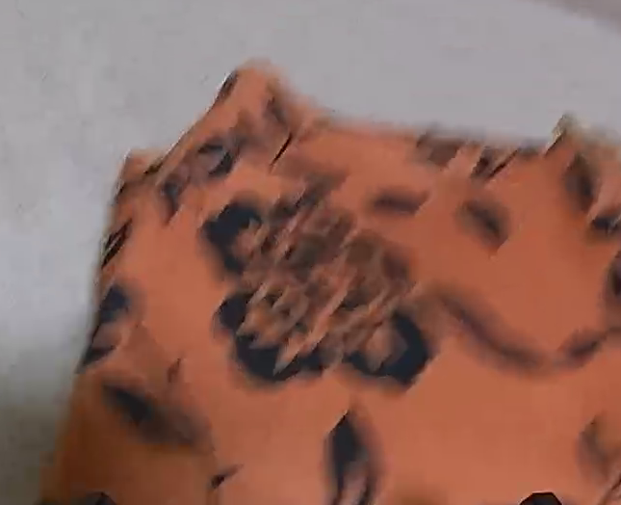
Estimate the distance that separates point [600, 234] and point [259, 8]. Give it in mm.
247 mm
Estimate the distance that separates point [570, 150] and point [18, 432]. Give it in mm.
221 mm
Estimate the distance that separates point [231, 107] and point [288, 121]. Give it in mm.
22 mm
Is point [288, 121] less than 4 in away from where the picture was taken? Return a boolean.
false
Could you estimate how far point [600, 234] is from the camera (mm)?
190 mm
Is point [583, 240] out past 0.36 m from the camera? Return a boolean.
false
